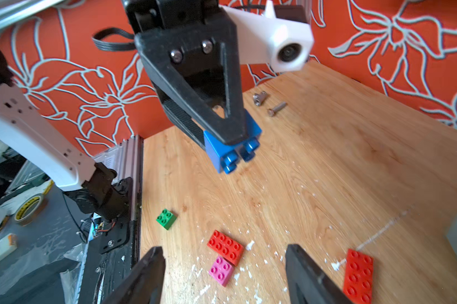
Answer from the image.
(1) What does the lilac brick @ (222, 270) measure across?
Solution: Something like 3.5 cm.
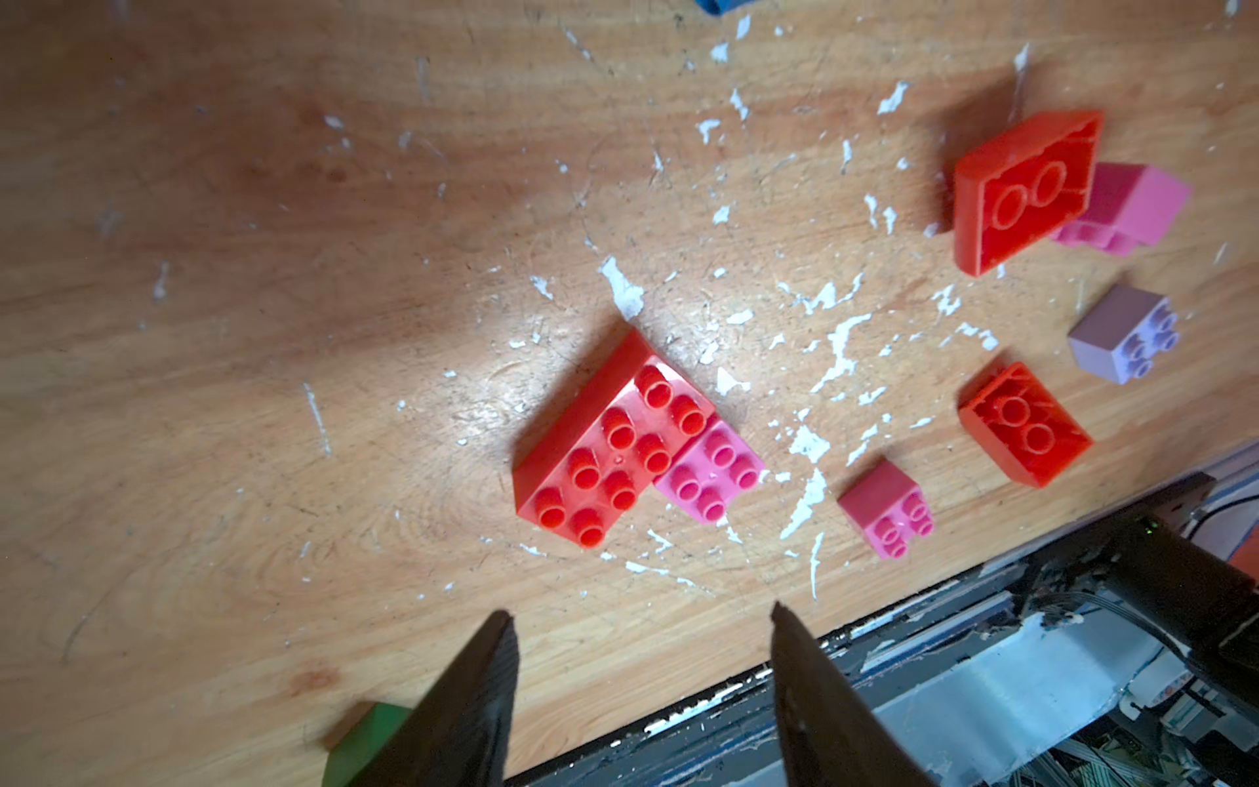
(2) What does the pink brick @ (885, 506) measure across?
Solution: Something like 3.1 cm.
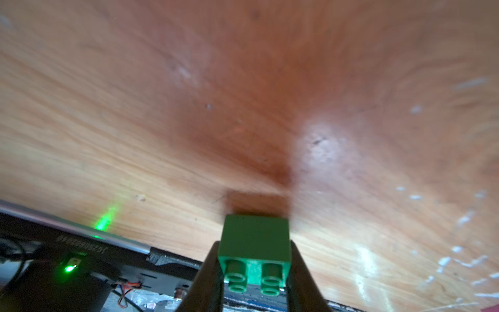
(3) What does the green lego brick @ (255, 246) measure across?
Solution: Something like 3.2 cm.
